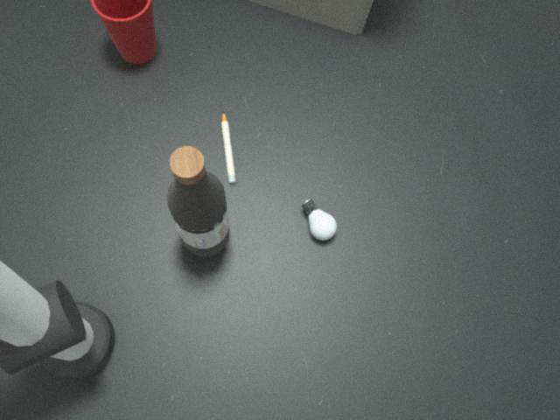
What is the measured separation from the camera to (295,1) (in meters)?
0.804

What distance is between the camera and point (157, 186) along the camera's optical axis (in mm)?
743

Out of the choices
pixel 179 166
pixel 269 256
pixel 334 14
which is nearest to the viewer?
pixel 179 166

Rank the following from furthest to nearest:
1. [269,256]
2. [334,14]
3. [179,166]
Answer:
[334,14] > [269,256] > [179,166]

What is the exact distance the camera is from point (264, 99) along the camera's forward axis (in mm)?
789

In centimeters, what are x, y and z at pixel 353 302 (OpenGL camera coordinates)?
(8.9, -11.3, -70.9)

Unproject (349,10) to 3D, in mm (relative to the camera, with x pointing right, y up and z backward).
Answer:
(94, 270, -785)

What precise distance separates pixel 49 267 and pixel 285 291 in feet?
0.947

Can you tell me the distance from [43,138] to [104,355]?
300mm

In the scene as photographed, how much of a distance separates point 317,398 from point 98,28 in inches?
22.63

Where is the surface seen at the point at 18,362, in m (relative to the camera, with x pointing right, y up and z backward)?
(-0.232, -0.136, -0.515)

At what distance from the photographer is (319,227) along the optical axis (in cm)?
70.4

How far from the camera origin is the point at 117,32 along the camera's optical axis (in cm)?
71.7

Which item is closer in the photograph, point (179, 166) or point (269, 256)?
point (179, 166)

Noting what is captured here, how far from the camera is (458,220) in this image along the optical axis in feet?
2.457

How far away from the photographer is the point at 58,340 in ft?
1.704

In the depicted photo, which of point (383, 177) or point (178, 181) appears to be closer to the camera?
point (178, 181)

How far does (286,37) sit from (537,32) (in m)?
0.367

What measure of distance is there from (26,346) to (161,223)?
252 millimetres

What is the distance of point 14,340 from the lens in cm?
49.3

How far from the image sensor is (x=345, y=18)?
80.3cm

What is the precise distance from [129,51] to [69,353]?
1.289 feet

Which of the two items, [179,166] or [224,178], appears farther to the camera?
[224,178]
